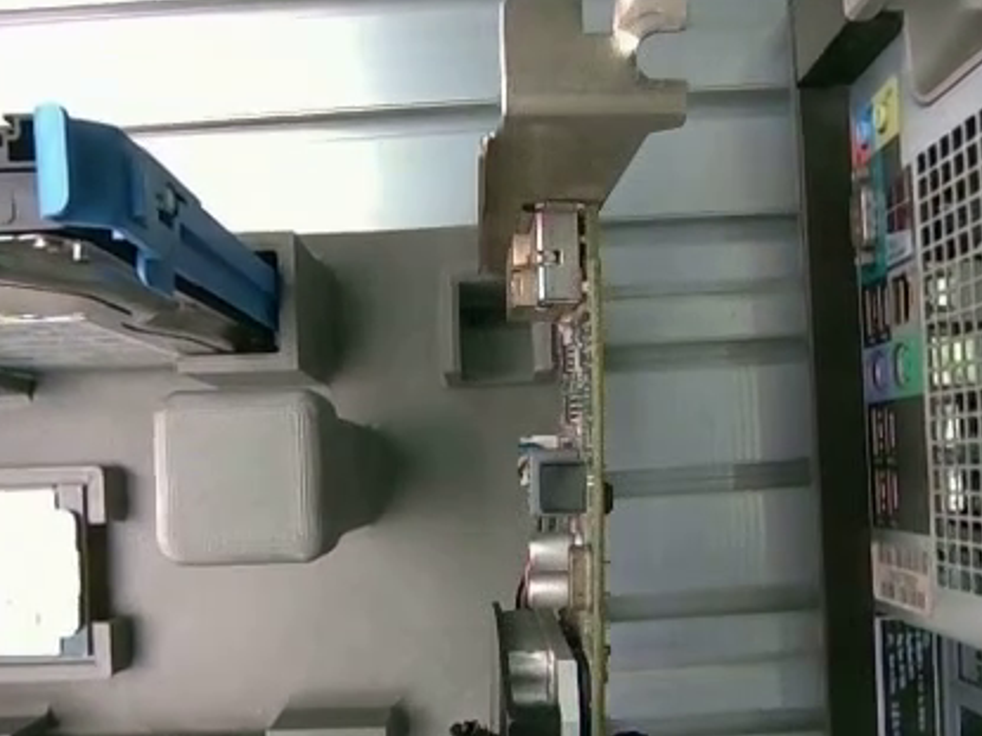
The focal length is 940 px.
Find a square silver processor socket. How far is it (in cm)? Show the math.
Position in the image: (20, 552)
Opposite edges: (19, 468), (25, 681)
Apparent size = √((25 − 19)² + (681 − 468)²) = 213 px
True size ≈ 6.5 cm
Distance from the camera = focal length × true size / apparent size = 940 × 6.5 / 213 = 28.7 cm
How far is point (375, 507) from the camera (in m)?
0.29
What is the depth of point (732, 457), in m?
0.30
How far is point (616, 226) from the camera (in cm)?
29.7
